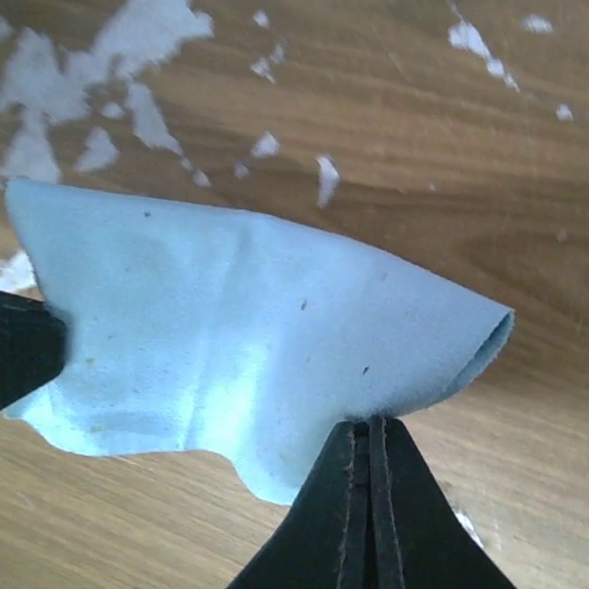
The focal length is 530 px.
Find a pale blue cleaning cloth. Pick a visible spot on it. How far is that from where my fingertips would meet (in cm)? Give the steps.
Where the fingertips would meet: at (369, 451), depth ≈ 9.6 cm
Pale blue cleaning cloth: at (233, 331), depth ≈ 12.6 cm
Ahead = object depth - fingertip depth = 12.6 - 9.6 = 3.0 cm
Right of the fingertips ≈ -3.2 cm
Down from the fingertips ≈ -1.8 cm
Distance = √(ahead² + right² + down²) = √(3.0² + (-3.2)² + (-1.8)²) = 4.7 cm
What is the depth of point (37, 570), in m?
0.194
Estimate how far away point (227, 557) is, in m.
0.173
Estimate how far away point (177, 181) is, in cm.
18.0
